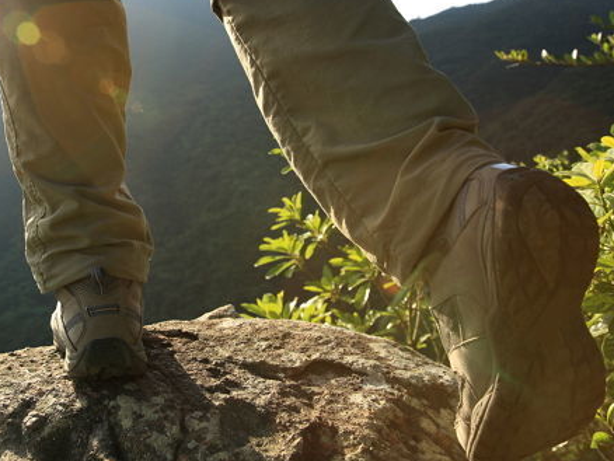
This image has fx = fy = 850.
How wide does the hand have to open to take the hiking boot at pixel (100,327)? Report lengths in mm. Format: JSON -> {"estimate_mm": 96}
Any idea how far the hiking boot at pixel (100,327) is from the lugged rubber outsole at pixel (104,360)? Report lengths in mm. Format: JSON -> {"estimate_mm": 36}
